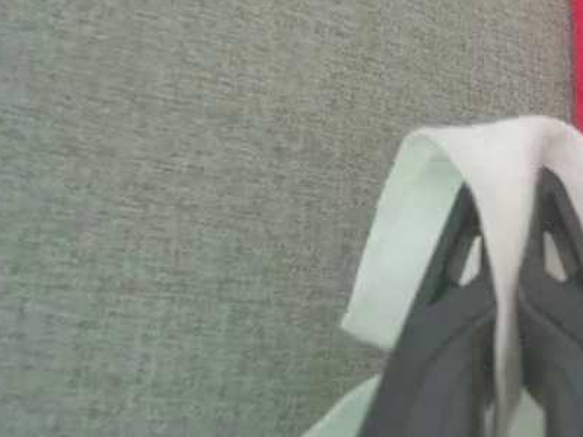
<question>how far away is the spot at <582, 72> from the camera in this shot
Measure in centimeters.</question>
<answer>~18.1 cm</answer>
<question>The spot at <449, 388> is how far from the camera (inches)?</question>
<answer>~2.8 in</answer>
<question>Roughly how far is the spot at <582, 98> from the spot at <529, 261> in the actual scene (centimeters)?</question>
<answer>~11.3 cm</answer>
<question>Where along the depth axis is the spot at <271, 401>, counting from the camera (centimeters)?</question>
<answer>~14.7 cm</answer>
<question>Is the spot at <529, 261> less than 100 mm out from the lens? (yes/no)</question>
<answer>Yes</answer>
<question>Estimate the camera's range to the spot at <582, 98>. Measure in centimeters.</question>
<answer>~17.8 cm</answer>
